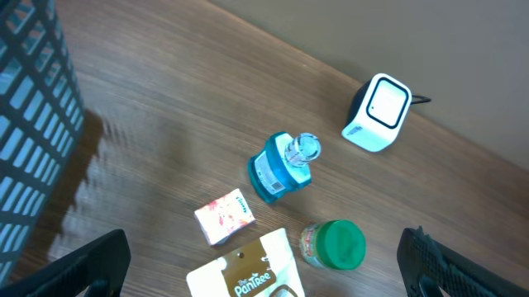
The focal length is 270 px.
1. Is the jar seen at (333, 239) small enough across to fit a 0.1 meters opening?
yes
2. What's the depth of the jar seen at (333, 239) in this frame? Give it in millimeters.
360 millimeters
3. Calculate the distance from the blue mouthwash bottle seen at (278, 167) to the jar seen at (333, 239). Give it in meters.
0.13 meters
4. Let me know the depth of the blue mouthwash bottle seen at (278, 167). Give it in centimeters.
33 centimeters
